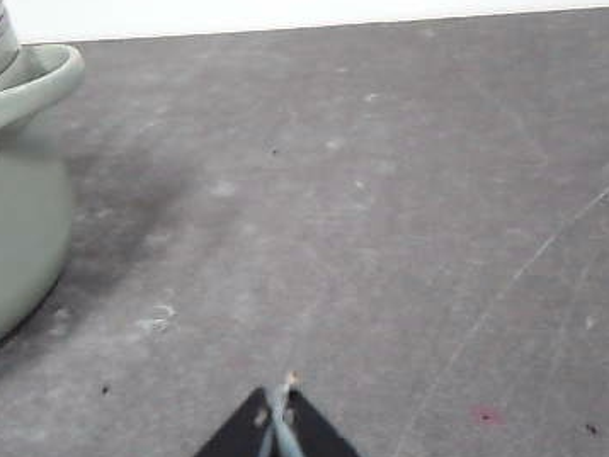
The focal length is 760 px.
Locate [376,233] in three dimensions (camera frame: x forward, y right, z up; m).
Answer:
(0.415, 0.039, -0.003)

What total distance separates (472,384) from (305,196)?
0.19 metres

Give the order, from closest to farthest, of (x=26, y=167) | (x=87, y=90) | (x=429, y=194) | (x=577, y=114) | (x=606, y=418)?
(x=606, y=418) < (x=26, y=167) < (x=429, y=194) < (x=577, y=114) < (x=87, y=90)

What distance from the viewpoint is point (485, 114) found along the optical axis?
53.8 centimetres

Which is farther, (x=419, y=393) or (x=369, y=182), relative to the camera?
(x=369, y=182)

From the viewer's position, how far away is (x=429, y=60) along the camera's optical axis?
2.126ft

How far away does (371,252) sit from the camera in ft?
1.31

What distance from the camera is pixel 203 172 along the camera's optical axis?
506mm

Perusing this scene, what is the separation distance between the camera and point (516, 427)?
28.6 cm

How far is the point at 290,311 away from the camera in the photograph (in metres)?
0.36

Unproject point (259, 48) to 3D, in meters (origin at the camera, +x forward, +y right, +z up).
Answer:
(0.729, -0.043, 0.170)

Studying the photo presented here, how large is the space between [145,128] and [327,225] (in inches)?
8.65

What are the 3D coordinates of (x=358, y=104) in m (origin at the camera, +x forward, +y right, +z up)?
(0.582, 0.040, 0.093)

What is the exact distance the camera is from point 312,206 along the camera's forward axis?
45.0 centimetres

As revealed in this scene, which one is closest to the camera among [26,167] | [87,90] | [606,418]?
[606,418]

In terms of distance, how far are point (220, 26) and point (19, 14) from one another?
21.9cm

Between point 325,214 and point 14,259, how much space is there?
177mm

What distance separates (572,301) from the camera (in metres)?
0.35

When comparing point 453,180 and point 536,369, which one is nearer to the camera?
point 536,369

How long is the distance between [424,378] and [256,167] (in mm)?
232

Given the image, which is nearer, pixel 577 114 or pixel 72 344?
pixel 72 344

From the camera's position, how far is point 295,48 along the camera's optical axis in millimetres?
717

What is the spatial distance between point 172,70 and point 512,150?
1.120 feet
